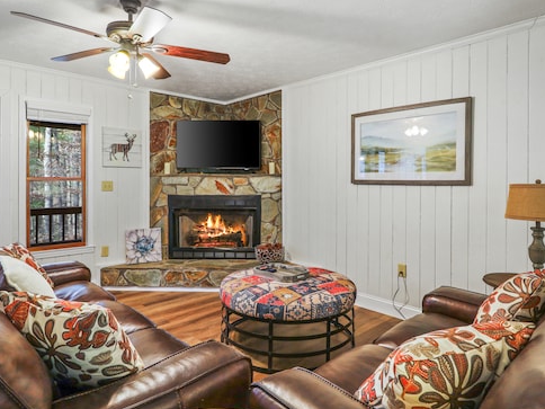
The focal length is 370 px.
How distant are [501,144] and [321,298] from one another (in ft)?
5.89

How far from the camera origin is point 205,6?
236 centimetres

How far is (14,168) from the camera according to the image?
11.8ft

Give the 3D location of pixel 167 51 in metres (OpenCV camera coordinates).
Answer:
(-0.67, -0.97, 2.36)

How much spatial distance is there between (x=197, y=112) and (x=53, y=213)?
2091mm

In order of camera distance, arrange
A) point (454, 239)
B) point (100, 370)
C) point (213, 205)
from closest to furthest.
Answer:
point (100, 370) → point (454, 239) → point (213, 205)

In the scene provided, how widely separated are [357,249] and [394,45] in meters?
1.87

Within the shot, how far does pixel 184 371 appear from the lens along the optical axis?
46.2 inches

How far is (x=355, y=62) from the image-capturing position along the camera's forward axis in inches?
136

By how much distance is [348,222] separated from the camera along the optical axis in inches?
149

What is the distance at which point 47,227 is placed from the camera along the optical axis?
3962 mm

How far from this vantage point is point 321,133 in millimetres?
3989

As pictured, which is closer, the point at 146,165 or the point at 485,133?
the point at 485,133

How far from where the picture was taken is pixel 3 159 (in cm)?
353

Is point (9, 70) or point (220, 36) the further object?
point (9, 70)

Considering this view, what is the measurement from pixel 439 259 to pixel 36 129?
4090mm

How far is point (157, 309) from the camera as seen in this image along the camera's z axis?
3535 mm

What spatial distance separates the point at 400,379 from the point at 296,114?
3591 millimetres

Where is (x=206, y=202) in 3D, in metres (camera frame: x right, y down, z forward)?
(-0.80, -0.03, 4.51)

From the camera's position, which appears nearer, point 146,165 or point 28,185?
point 28,185

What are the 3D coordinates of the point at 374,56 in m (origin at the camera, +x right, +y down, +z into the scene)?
(0.90, -1.31, 3.31)

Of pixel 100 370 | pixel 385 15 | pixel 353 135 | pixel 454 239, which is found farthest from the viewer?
pixel 353 135

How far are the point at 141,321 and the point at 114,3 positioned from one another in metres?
1.93
